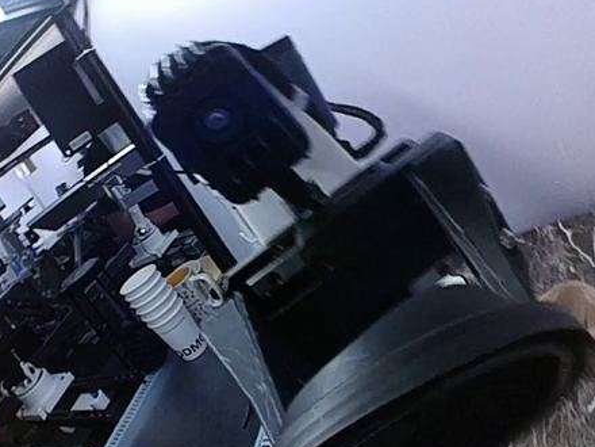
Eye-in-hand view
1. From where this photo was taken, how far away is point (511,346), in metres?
0.073 metres.
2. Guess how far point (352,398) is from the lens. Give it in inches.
2.9 inches.
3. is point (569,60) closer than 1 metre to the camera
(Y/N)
Y.
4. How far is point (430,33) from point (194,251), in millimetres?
983 millimetres.
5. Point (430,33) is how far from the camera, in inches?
25.3 inches.
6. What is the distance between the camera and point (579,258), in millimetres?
594 millimetres.
